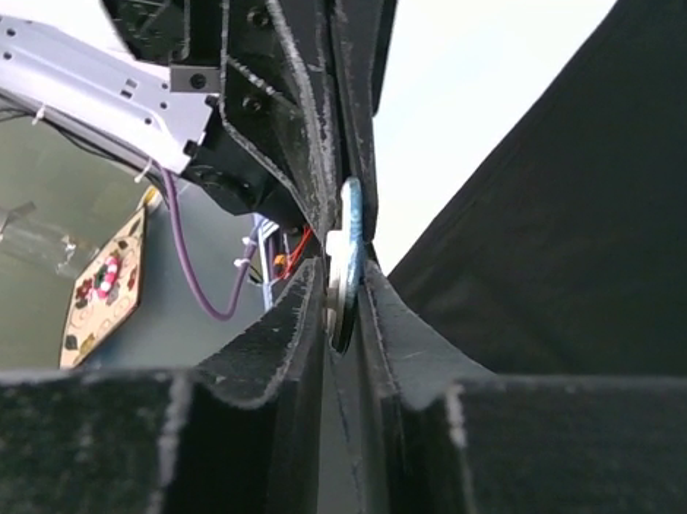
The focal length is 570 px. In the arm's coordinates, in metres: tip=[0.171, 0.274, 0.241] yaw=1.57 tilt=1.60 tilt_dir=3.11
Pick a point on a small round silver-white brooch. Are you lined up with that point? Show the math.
Small round silver-white brooch: pixel (342, 251)
Going straight down, the gripper lands at: (656, 464)
Error right in the image: about 0.013 m (measured parallel to the ground, though from here the point appears left of the landing spot)
Error up in the image: about -0.008 m (measured parallel to the ground, though from here the point appears above the landing spot)
Image right, in the arm's axes = (cos(yaw), sin(yaw)) = (cos(1.57), sin(1.57)) = (0.001, 1.000)
Image up, in the arm's axes = (-sin(yaw), cos(yaw)) = (-1.000, 0.001)
Move = error right * image right + error up * image up = 0.013 * (0.001, 1.000) + (-0.008) * (-1.000, 0.001) = (0.008, 0.013) m
New position = tip + move = (0.171, 0.274) + (0.008, 0.013) = (0.179, 0.287) m
Length of the move = sqrt(0.008^2 + 0.013^2) = 0.015 m
Lined up (within 0.02 m)? 0.015 < 0.02, so yes
